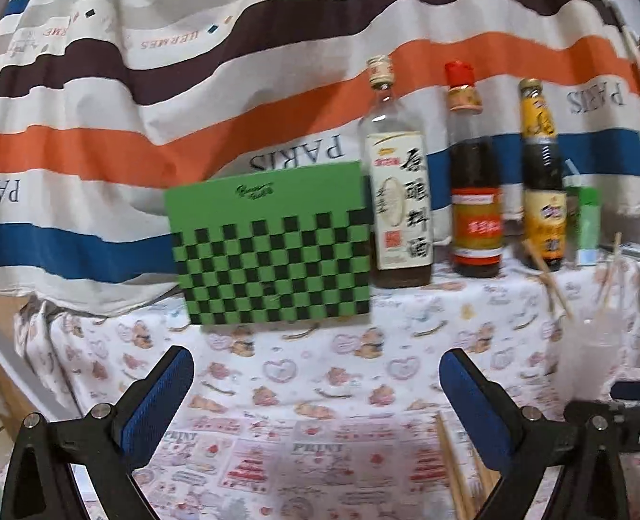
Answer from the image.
Is the spot at column 416, row 323 less than 130 millimeters from the camera?
=> No
Is it more than 60 millimeters from the camera to the spot at column 481, row 401?
=> Yes
From this vantage point, how far off is the spot at column 285, row 82?
=> Its depth is about 290 millimeters.
Let me check the distance from the spot at column 481, row 401 to the spot at column 402, row 355.
=> Roughly 230 millimeters in a straight line.
Which has the lower depth value, the spot at column 326, row 111 or the spot at column 482, row 246?
=> The spot at column 482, row 246 is nearer the lens.
I'd like the distance from the camera to the spot at column 201, row 479.
=> Close to 213 millimeters.
the camera and the spot at column 402, row 355 more than 200 millimeters apart?
=> Yes
